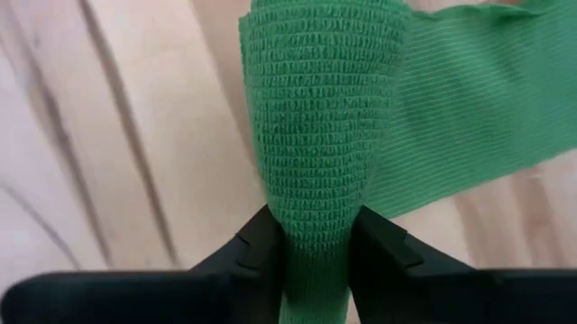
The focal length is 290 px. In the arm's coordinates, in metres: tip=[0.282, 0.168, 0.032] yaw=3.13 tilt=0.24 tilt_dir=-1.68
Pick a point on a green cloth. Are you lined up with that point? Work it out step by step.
Green cloth: pixel (337, 118)
Where the gripper would land: (315, 210)
Error right in the picture ~ 0.002 m
Error up in the picture ~ 0.033 m
Picture right, in the arm's axes = (cos(yaw), sin(yaw)) = (cos(3.13), sin(3.13)) = (-1.000, 0.012)
Picture up, in the arm's axes = (-sin(yaw), cos(yaw)) = (-0.012, -1.000)
Move = error right * picture right + error up * picture up = 0.002 * (-1.000, 0.012) + 0.033 * (-0.012, -1.000) = (-0.002, -0.033) m
Target = tip + move = (0.282, 0.168) + (-0.002, -0.033) = (0.280, 0.135) m
Distance to move = sqrt((-0.002)**2 + (-0.033)**2) = 0.033 m
Lined up (within 0.02 m)? 0.033 >= 0.02, so no
